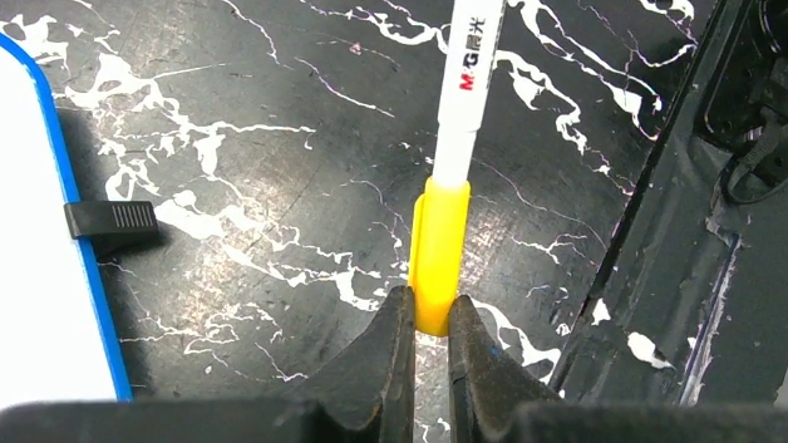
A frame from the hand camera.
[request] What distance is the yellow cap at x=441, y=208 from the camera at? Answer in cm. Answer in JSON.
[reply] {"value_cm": 12.9}
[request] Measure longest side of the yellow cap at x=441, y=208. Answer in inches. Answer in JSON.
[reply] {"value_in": 1.5}
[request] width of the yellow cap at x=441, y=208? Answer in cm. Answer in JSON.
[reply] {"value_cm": 1.2}
